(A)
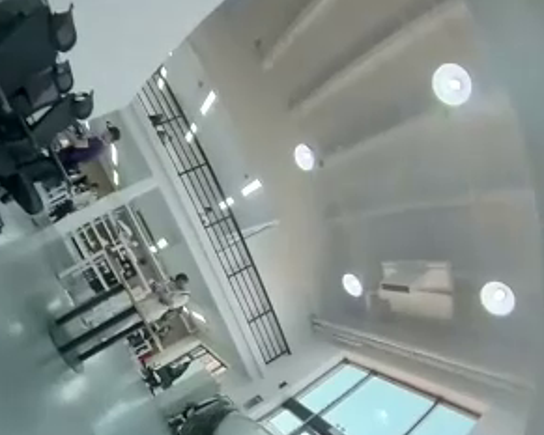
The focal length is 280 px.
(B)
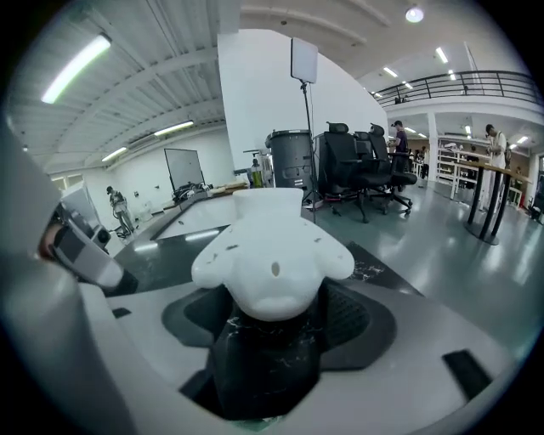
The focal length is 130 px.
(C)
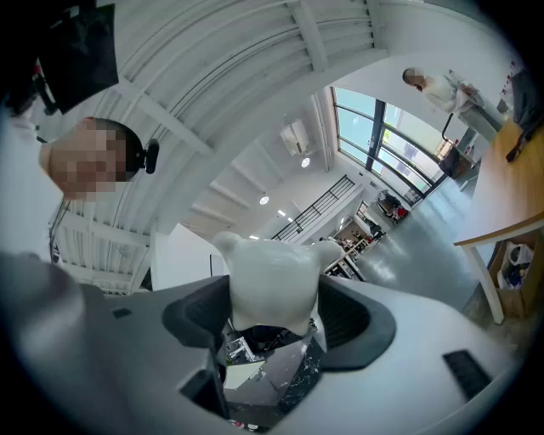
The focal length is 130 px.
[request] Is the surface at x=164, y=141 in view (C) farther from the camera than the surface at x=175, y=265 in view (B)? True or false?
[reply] true
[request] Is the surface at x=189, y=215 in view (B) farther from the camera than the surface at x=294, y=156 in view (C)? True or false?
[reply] false
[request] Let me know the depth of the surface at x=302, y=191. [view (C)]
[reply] 792 centimeters
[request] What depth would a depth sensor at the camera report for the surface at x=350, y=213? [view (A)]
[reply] 751 centimeters
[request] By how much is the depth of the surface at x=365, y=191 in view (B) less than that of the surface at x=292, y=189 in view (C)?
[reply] 672 centimeters
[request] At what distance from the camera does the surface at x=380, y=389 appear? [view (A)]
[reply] 537 centimeters
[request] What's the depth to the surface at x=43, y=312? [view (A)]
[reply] 194 centimeters
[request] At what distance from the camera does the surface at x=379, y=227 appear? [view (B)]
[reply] 113 centimeters
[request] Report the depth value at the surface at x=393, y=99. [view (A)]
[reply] 580 centimeters
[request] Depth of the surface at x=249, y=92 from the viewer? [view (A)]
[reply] 769 centimeters
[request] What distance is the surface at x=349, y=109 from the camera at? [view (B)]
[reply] 213 centimeters
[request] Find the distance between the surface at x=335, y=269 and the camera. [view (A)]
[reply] 832 centimeters
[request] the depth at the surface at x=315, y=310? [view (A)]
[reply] 807 centimeters
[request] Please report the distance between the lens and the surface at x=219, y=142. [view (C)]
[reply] 150 centimeters
